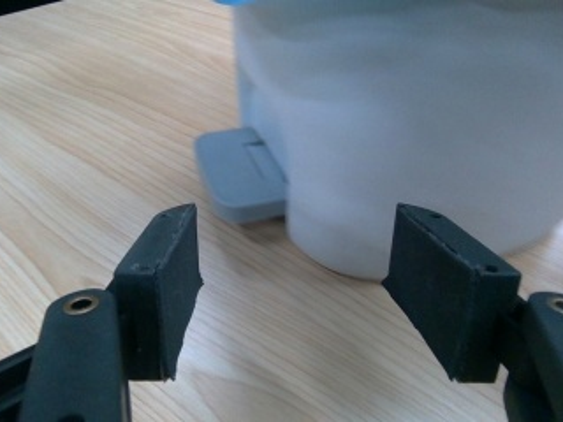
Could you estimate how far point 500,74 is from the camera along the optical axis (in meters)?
0.119

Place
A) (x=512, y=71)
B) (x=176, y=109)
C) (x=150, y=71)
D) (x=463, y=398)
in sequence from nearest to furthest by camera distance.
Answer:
(x=512, y=71), (x=463, y=398), (x=176, y=109), (x=150, y=71)

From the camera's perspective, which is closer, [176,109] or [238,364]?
[238,364]

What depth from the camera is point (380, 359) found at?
0.159 m

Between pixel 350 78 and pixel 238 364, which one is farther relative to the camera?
pixel 238 364

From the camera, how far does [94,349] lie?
0.180 feet

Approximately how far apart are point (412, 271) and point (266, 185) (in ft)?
0.353

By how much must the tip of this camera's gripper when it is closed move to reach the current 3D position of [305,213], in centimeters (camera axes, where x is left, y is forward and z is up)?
(-0.7, 5.8, 0.5)

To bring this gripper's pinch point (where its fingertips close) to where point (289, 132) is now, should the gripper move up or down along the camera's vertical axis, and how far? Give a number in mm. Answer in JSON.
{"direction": "up", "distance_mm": 38}

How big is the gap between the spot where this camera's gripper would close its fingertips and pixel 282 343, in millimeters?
70

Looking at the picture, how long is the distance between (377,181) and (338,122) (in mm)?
28

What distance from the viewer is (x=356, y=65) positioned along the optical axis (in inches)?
4.65

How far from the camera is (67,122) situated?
28.3cm

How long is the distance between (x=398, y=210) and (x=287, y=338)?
0.089 metres

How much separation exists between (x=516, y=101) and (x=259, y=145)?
4.87 inches

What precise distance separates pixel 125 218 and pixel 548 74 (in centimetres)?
19.8

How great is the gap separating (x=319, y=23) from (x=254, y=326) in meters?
0.121

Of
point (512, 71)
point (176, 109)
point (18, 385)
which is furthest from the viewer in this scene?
point (176, 109)

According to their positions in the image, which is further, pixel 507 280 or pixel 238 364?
pixel 238 364

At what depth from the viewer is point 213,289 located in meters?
0.180

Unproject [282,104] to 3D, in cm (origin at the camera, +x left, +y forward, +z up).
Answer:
(0.0, 14.7, 4.1)

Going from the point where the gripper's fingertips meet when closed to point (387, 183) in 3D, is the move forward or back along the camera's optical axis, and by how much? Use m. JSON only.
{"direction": "forward", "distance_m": 0.032}

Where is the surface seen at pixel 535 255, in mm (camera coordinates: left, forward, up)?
(-130, 202, -23)

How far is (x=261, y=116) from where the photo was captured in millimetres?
207

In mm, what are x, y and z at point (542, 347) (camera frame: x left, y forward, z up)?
(-40, 60, -21)

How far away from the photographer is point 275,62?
5.39 inches

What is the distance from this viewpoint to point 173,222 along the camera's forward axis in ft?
0.295
